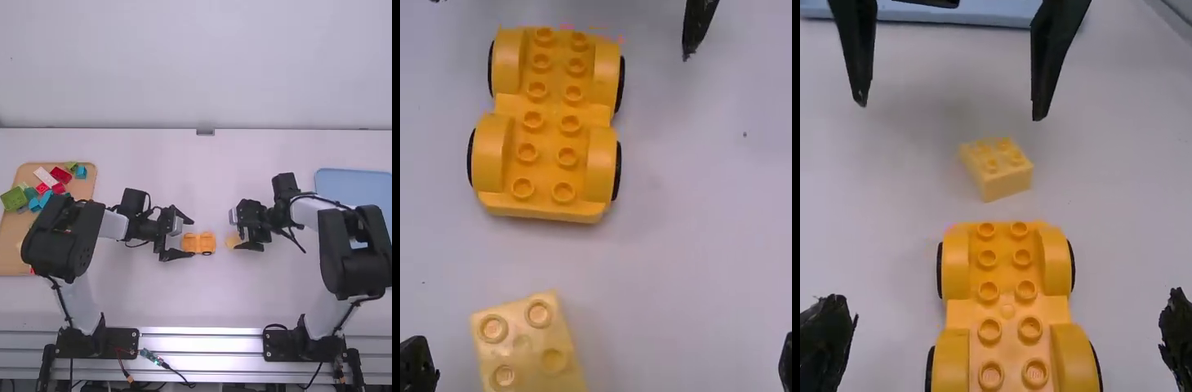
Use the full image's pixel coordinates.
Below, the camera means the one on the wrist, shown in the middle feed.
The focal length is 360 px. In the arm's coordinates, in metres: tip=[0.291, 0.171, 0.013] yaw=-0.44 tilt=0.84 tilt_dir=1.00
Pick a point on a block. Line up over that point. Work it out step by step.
Block: pixel (530, 369)
Where the gripper would land: (589, 358)
Gap right in the picture ≈ -0.022 m
Gap up in the picture ≈ -0.004 m
Picture right, in the arm's axes = (cos(yaw), sin(yaw)) = (cos(-0.44), sin(-0.44)) = (0.905, -0.426)
Picture up, in the arm's axes = (-sin(yaw), cos(yaw)) = (0.426, 0.905)
Move = gap right · picture right + gap up · picture up = -0.022 · (0.905, -0.426) + (-0.004) · (0.426, 0.905) = (-0.022, 0.006) m
Target = tip + move = (0.291, 0.171) + (-0.022, 0.006) = (0.269, 0.177) m
Length of the move = √((-0.022)² + 0.006²) = 0.023 m
Lined up before moving (within 0.02 m)? 0.023 ≥ 0.02, so no
